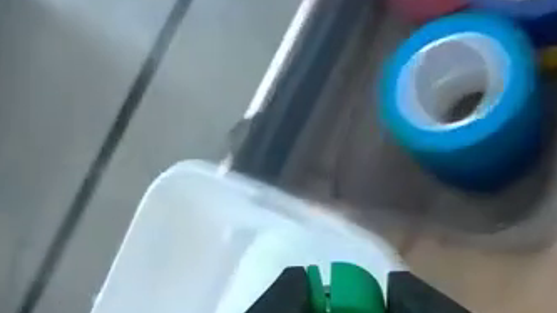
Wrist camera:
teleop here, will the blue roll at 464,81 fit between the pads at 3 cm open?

No.

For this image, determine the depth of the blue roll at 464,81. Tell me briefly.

Roughly 22.7 cm from the viewpoint.

